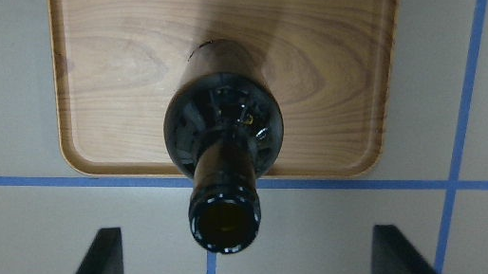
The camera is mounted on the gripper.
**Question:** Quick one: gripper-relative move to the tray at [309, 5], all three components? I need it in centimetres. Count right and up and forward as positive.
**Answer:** [7.7, 10.1, 24.5]

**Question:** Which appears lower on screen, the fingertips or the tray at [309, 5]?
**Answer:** the fingertips

